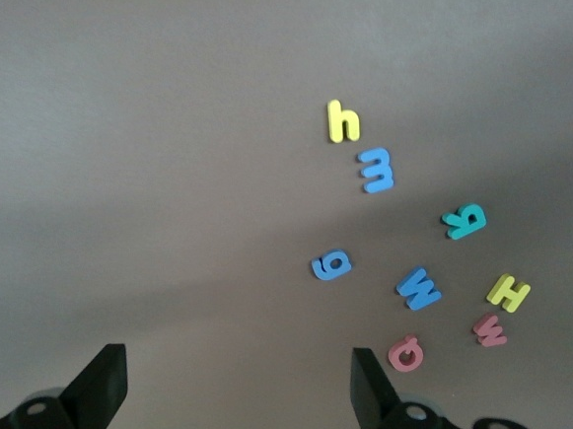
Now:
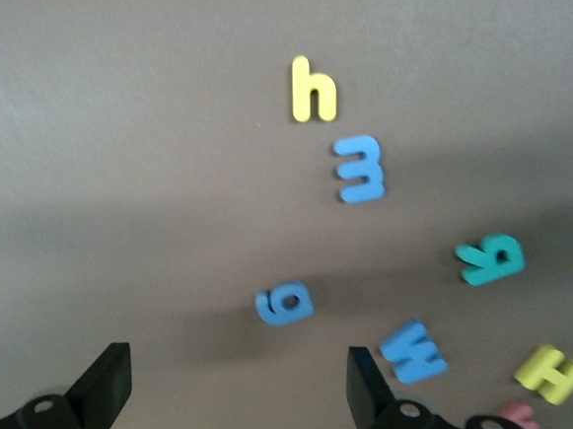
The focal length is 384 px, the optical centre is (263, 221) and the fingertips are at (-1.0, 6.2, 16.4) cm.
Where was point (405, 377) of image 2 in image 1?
[415, 305]
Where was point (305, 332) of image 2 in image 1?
[347, 283]
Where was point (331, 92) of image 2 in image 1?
[356, 121]
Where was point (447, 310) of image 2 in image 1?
[439, 258]
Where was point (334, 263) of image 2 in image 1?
[363, 234]
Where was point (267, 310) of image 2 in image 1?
[321, 271]
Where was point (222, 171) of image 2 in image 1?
[283, 178]
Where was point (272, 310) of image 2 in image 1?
[324, 270]
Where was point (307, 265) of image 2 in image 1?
[345, 237]
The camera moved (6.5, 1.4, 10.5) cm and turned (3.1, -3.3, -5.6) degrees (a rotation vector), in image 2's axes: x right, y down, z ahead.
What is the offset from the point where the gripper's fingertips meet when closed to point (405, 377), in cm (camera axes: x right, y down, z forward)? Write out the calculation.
Same point in image 1: (415, 305)
Lens distortion: small
With the camera's turn undone = (415, 305) rotated by (-3.1, 3.3, 5.6) degrees = (433, 346)
Shift in y = 346 - 377 = -31 px
Pixels from centre = 346 - 221 = 125 px
Depth = (focal length * move down - pixels from centre * move ahead) / shift = (384 * 1.4 - 125 * 10.5) / (-31) = (537.6 - 1312.5) / (-31) = -774.9 / (-31) = 25.0 cm
Right of the camera = (x - centre x) * depth / focal length = (405 - 263) * 25.0 / 384 = 9.2 cm
Down from the camera = (y - centre y) * depth / focal length = (377 - 221) * 25.0 / 384 = 10.2 cm
Offset = (right, down, depth) - fingertips = (9.2, 10.2, 25.0) - (-1.0, 6.2, 16.4) = (10.2, 4.0, 8.6) cm
Between the fingers? no
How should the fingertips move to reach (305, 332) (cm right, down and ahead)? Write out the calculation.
Same point in image 1: (347, 283)
Lens distortion: small
With the camera's turn undone = (347, 283) rotated by (-3.1, 3.3, 5.6) degrees = (364, 315)
Shift in x = 364 - 305 = 59 px
Pixels from centre = 364 - 263 = 101 px
Depth = (focal length * move right - pixels from centre * move ahead) / shift = (384 * 6.5 - 101 * 10.5) / 59 = (2496 - 1060.5) / 59 = 1435.5 / 59 = 24.3 cm
Right of the camera = (x - centre x) * depth / focal length = (305 - 263) * 24.3 / 384 = 2.7 cm
Down from the camera = (y - centre y) * depth / focal length = (332 - 221) * 24.3 / 384 = 7.0 cm
Offset = (right, down, depth) - fingertips = (2.7, 7.0, 24.3) - (-1.0, 6.2, 16.4) = (3.7, 0.8, 7.9) cm
Between the fingers? no
